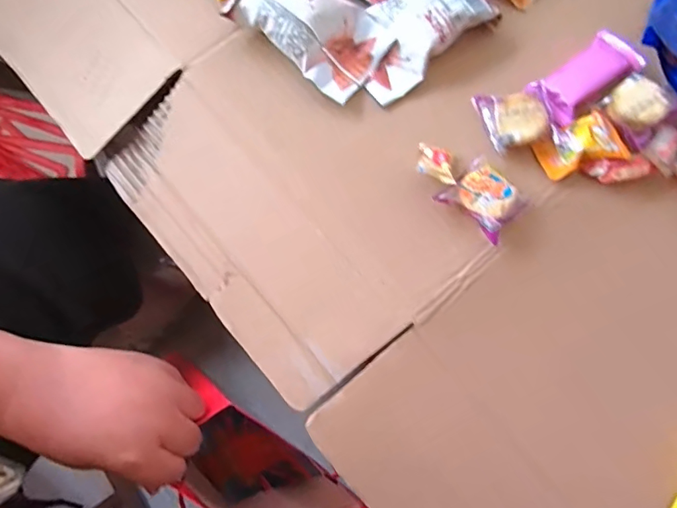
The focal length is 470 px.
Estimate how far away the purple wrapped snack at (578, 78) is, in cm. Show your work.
Edges: (550, 122), (641, 55)
Physical size ≈ 9.3 cm
Size in pixels = √((641 - 550)² + (122 - 55)²) = 113 px
Depth = focal length · physical size / size in pixels = 470 · 9.3 / 113 = 38.7 cm
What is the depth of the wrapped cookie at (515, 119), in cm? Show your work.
Edges: (475, 95), (504, 154)
Physical size ≈ 5.2 cm
Size in pixels = √((504 - 475)² + (154 - 95)²) = 66 px
Depth = focal length · physical size / size in pixels = 470 · 5.2 / 66 = 37.0 cm
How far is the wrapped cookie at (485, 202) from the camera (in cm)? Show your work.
Edges: (434, 195), (498, 243)
Physical size ≈ 6.1 cm
Size in pixels = √((498 - 434)² + (243 - 195)²) = 80 px
Depth = focal length · physical size / size in pixels = 470 · 6.1 / 80 = 35.8 cm
